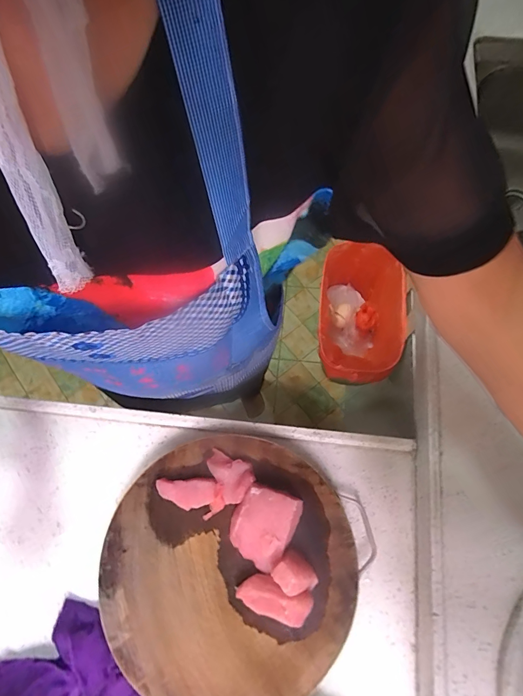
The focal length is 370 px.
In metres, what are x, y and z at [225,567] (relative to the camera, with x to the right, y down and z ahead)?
(-0.046, 0.276, 0.466)

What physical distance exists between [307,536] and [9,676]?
40.7cm

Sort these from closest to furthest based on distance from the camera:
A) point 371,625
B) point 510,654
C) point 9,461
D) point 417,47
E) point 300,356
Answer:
point 417,47
point 510,654
point 371,625
point 9,461
point 300,356

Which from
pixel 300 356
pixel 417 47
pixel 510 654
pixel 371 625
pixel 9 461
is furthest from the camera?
pixel 300 356

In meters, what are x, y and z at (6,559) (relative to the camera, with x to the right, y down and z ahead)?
(-0.352, 0.293, 0.512)

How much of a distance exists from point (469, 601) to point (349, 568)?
0.142 m

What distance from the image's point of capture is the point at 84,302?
24.2 cm

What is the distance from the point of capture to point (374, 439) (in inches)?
21.22

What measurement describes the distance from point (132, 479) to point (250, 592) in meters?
0.224

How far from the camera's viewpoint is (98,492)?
1.746 ft

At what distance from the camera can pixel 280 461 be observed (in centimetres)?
50.0

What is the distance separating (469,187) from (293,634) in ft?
1.628

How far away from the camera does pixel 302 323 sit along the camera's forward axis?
140.3 cm

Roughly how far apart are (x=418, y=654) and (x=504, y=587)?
0.134 meters

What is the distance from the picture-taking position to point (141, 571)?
0.468m

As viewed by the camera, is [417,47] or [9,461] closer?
[417,47]

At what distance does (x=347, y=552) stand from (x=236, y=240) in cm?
42.3

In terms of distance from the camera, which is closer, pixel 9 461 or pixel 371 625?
pixel 371 625

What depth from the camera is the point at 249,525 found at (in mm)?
455

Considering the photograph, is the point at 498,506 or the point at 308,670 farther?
the point at 498,506

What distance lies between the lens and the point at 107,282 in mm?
228

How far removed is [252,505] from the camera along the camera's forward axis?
460 millimetres

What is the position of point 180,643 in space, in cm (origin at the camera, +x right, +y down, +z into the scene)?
(-9.7, 35.6, 44.5)
